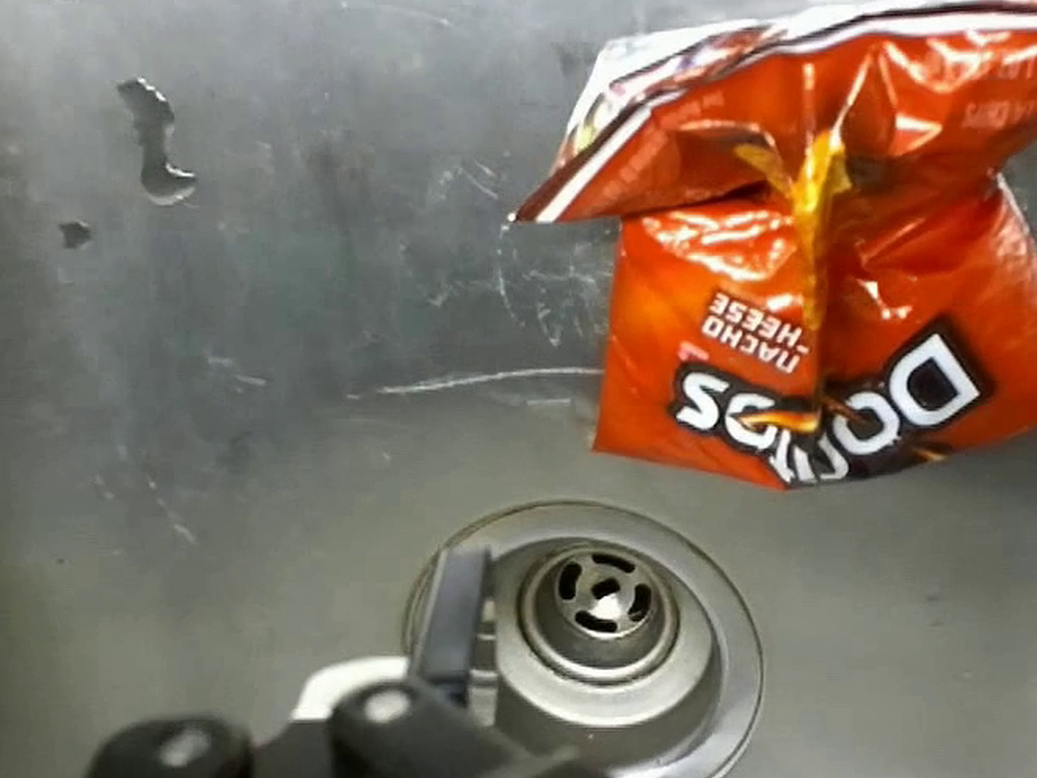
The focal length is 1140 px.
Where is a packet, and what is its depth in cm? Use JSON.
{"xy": [844, 330], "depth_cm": 25.6}
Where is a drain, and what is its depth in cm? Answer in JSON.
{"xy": [620, 662], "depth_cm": 39.3}
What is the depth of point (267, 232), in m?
0.32
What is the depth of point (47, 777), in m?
0.38
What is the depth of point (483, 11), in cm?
28.7
